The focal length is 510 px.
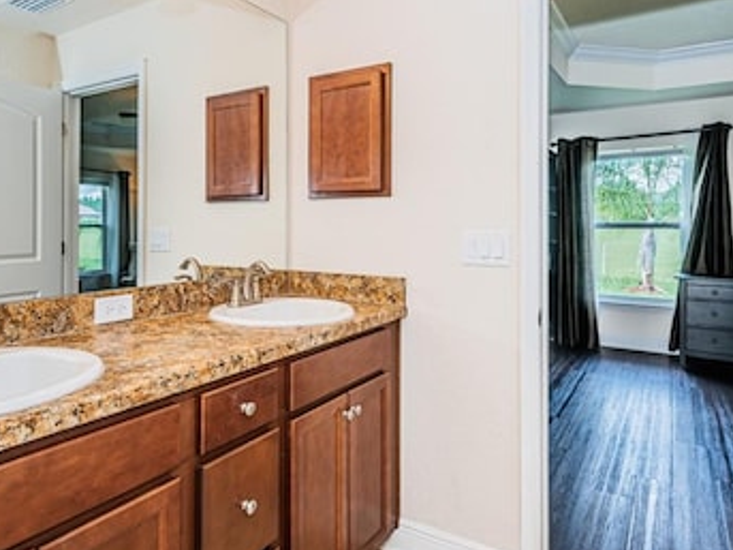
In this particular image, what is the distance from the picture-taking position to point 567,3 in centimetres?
295

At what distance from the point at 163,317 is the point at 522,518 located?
1336 mm

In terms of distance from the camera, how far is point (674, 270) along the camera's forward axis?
4.82 metres

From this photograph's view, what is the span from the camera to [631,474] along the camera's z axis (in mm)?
2619

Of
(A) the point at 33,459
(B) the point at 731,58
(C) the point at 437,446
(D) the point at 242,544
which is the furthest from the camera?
(B) the point at 731,58

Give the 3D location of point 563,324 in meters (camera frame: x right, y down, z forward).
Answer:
(1.91, 0.46, 5.17)

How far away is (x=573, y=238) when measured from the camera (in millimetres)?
4989

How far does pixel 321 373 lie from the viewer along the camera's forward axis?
4.88 ft

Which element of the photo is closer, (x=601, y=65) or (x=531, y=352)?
(x=531, y=352)

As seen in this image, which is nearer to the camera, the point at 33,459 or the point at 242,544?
the point at 33,459

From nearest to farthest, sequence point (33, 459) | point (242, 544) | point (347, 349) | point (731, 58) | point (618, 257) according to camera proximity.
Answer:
point (33, 459) < point (242, 544) < point (347, 349) < point (731, 58) < point (618, 257)

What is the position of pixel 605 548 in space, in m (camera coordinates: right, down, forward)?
(0.88, 1.01, 2.03)

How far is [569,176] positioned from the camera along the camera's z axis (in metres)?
4.95

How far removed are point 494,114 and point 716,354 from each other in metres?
3.61

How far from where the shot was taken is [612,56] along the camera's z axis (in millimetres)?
3828

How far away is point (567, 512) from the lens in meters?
2.29

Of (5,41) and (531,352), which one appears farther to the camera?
(531,352)

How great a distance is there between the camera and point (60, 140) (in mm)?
1427

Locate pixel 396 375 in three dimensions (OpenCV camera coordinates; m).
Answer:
(0.10, 0.36, 1.92)

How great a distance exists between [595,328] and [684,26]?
107 inches

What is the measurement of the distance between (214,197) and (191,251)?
24 centimetres

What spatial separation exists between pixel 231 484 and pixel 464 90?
1.39 m

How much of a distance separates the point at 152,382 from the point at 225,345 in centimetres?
28
